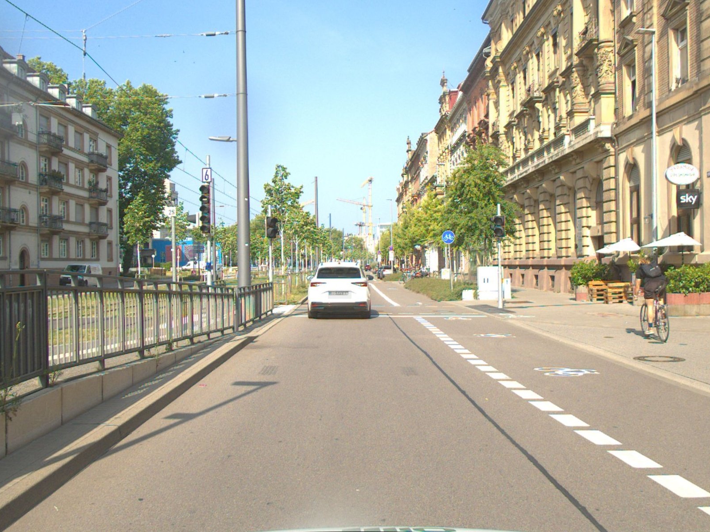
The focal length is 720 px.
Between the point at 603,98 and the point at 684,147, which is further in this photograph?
the point at 603,98

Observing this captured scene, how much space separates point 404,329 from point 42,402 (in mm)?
11685

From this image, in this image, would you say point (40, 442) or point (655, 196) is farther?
point (655, 196)

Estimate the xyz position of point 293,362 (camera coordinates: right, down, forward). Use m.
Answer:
(-0.94, 1.41, 10.99)

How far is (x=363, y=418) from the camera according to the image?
7084mm

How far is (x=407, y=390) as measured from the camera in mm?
8643

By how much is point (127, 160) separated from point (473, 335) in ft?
232

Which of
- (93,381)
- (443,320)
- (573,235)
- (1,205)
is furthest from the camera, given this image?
(1,205)

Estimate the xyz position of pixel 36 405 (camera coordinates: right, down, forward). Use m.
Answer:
(-2.50, 1.04, 5.64)

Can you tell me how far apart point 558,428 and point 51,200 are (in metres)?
60.3

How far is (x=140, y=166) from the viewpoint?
79.5 metres

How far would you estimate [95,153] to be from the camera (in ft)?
224

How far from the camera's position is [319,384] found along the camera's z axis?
362 inches

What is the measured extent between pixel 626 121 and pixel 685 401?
68.4ft

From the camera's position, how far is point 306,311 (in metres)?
23.3

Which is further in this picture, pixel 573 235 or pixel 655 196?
pixel 573 235

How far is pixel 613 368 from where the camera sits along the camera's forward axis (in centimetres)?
1057

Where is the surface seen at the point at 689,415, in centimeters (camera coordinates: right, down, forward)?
(343, 146, 733)

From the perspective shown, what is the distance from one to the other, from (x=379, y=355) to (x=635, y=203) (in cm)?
1898

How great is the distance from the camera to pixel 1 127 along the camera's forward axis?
50.0m

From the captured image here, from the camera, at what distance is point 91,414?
21.6ft

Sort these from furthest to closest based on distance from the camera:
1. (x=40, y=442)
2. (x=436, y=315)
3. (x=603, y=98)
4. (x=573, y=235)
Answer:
(x=573, y=235) → (x=603, y=98) → (x=436, y=315) → (x=40, y=442)

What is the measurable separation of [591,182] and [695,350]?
20353 mm
